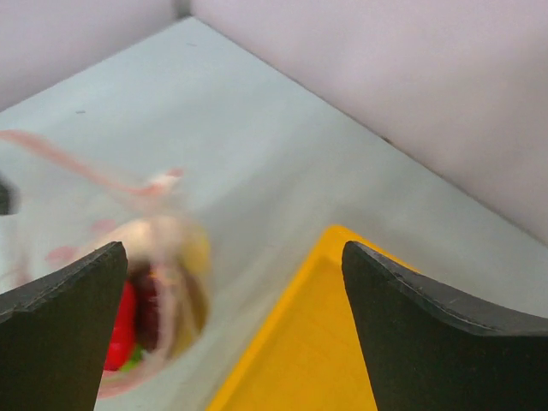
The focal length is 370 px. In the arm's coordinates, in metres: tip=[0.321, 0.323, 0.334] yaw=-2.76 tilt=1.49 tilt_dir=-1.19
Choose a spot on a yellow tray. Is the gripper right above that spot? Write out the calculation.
Yellow tray: pixel (299, 372)
Spot straight below the gripper: (227, 373)
Offset right in the picture ~ 0.082 m
Offset up in the picture ~ 0.013 m
Picture right, in the arm's axes = (cos(yaw), sin(yaw)) = (cos(-2.76), sin(-2.76)) = (-0.928, -0.372)
Picture up, in the arm's axes = (-sin(yaw), cos(yaw)) = (0.372, -0.928)
Move = offset right * picture right + offset up * picture up = 0.082 * (-0.928, -0.372) + 0.013 * (0.372, -0.928) = (-0.071, -0.043) m
Goal = tip + move = (0.321, 0.323) + (-0.071, -0.043) = (0.250, 0.280) m
Distance to move = sqrt((-0.071)**2 + (-0.043)**2) = 0.083 m
Lined up (within 0.02 m)? 0.083 >= 0.02, so no
